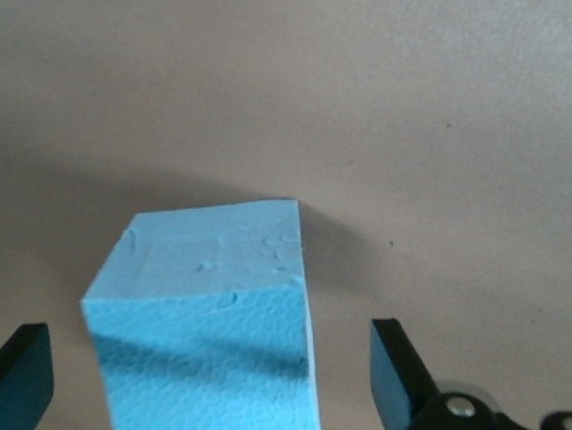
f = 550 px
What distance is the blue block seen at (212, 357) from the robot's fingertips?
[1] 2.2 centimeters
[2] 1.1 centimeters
[1] 2.2 centimeters
